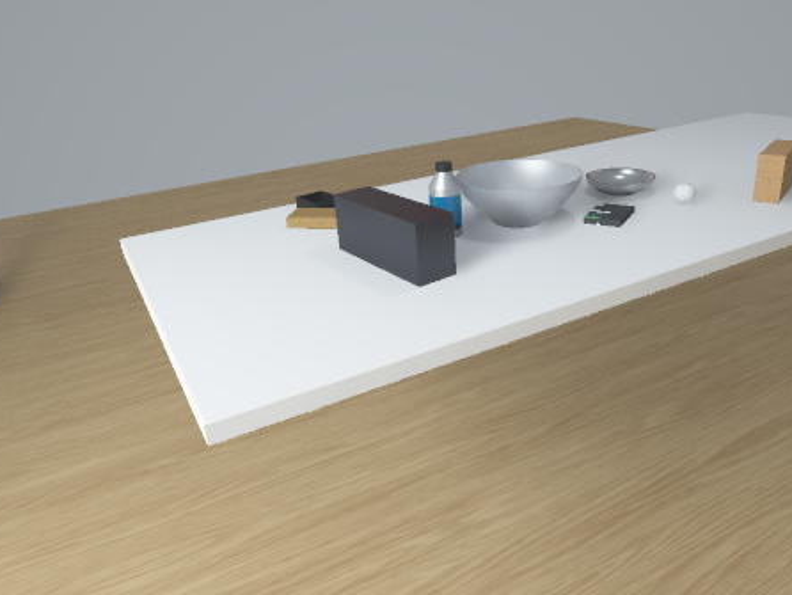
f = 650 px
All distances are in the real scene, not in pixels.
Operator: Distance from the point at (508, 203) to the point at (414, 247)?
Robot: 9.6 in
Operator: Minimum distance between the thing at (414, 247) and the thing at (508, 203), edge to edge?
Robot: 5.4 in
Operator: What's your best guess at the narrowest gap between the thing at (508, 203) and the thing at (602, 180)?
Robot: 4.1 in
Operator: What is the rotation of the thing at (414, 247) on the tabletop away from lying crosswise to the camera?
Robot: 55 degrees
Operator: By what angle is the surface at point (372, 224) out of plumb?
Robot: 0 degrees
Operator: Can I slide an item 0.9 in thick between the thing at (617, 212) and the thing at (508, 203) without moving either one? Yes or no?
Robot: Yes
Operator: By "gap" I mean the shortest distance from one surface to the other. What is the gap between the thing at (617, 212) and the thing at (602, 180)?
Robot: 2.3 in
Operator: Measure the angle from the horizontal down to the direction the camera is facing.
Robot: 24 degrees
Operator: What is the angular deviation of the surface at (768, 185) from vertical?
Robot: 0 degrees
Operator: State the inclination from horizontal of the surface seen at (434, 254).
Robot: 90 degrees
